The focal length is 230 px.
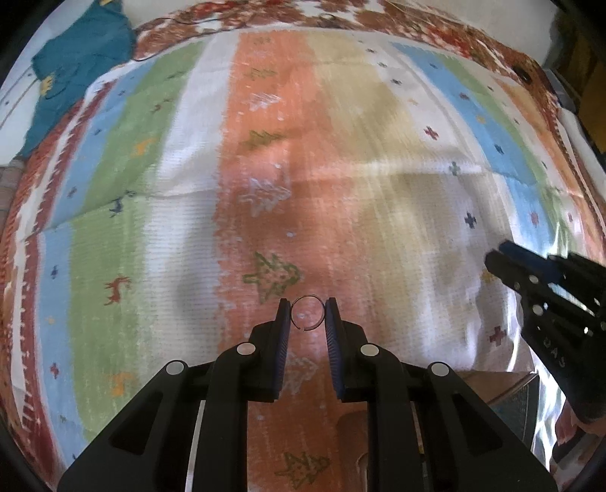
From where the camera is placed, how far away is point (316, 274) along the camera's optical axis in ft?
0.554

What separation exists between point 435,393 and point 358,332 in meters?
0.043

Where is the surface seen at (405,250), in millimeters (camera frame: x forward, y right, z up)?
(177, 80, -1)

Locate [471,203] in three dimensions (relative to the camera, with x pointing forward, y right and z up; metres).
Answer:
(0.192, 0.168, 0.047)

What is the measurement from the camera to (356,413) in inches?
5.38

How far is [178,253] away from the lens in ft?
0.537

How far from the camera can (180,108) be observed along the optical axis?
0.718 feet

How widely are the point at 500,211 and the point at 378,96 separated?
0.201 metres

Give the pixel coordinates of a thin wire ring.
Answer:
(308,313)

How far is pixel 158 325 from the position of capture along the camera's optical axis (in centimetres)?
14.3

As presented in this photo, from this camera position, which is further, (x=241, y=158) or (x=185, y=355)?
(x=241, y=158)

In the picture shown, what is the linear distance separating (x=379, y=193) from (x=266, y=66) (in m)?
0.252

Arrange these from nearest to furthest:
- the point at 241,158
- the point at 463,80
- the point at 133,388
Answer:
the point at 133,388, the point at 241,158, the point at 463,80

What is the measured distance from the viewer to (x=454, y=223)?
0.185 meters

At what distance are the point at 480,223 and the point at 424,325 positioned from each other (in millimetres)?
123

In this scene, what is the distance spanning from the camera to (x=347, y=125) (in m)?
0.217

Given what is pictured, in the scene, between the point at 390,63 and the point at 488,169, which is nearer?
the point at 488,169

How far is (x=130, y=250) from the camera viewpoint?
0.159 m
